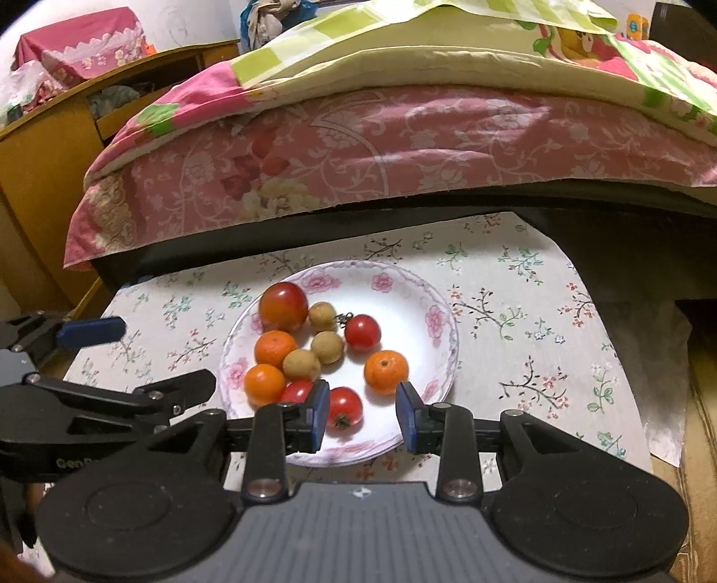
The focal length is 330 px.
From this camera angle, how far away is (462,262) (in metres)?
0.328

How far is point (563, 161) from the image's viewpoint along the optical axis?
0.882ft

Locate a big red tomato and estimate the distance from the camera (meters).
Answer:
(283, 306), 0.267 meters

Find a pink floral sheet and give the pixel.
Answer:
(359,149)

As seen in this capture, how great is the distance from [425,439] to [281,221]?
30.7 cm

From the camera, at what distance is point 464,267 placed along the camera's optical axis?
323 millimetres

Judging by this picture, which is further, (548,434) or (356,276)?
(356,276)

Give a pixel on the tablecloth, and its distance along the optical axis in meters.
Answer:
(515, 314), 0.274 meters

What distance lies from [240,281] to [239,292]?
0.018 m

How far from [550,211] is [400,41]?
0.246 m

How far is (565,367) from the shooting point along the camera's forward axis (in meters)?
0.228

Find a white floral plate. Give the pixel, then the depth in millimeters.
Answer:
(431,297), 264 millimeters

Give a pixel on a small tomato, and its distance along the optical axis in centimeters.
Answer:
(345, 406), 21.4 centimeters

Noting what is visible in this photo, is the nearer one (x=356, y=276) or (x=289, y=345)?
(x=289, y=345)

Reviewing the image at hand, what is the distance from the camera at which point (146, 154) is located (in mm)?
323

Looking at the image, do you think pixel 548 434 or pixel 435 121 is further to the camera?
pixel 435 121

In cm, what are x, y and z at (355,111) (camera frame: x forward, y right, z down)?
(28.1, -0.6, -19.3)

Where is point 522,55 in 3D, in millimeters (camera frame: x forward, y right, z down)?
(223, 155, -247)

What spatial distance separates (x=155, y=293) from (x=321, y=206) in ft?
0.823

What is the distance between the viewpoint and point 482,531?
44 mm

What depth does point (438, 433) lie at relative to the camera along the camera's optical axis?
0.321ft

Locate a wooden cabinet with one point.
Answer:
(49, 144)

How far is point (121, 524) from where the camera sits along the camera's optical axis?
3.7 centimetres
